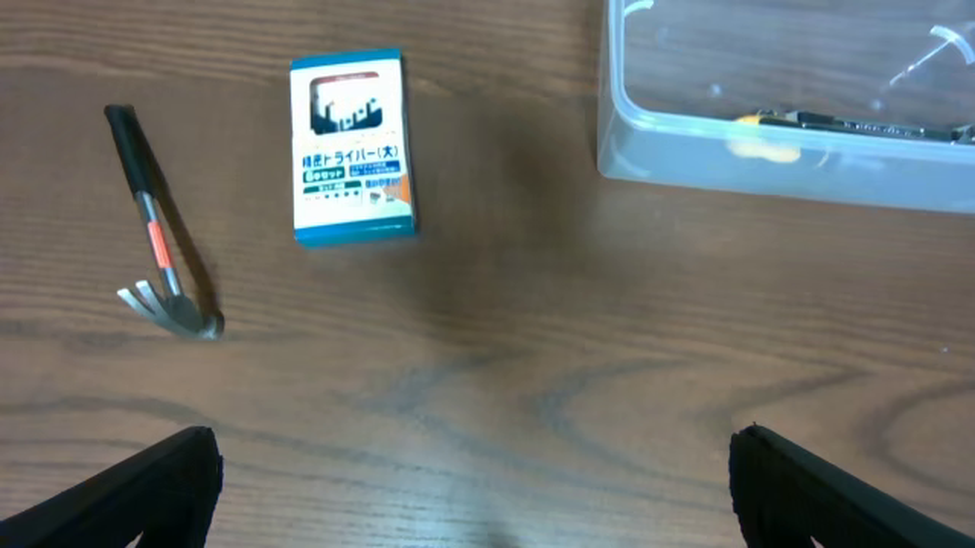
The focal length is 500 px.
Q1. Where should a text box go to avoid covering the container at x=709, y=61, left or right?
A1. Left

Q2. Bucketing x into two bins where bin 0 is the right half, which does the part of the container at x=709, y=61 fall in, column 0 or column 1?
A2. Column 0

